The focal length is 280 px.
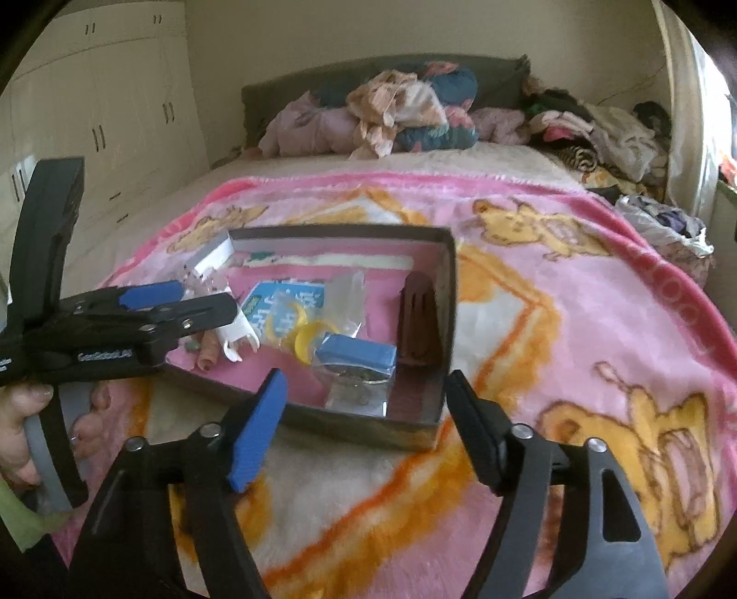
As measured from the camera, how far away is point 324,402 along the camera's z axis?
0.586 feet

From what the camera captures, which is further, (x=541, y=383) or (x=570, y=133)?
(x=570, y=133)

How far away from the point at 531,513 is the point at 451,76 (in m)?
1.407

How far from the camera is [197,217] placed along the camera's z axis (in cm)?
57.1

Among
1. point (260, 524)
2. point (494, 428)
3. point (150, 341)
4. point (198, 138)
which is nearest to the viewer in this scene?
point (494, 428)

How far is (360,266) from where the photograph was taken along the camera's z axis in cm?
30.8

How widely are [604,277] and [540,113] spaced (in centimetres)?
140.7

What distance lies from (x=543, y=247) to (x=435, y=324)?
213 millimetres

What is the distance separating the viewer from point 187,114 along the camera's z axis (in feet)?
6.265

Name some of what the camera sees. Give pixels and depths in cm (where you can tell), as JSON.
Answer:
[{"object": "box", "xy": [441, 286]}, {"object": "blue card", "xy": [357, 364], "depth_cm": 14.4}, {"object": "brown hair clip", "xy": [416, 318], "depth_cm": 22.2}]

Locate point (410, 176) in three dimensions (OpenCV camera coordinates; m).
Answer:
(0.099, -0.280, 0.578)

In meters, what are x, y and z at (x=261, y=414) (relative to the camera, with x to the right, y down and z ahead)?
(-0.035, 0.037, 0.084)

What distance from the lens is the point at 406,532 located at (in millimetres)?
107

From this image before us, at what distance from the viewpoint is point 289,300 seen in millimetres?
229

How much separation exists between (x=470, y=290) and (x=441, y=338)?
0.079 meters

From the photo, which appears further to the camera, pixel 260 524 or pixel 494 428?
pixel 260 524

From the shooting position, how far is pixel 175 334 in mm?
105

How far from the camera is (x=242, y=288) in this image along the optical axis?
0.971 feet
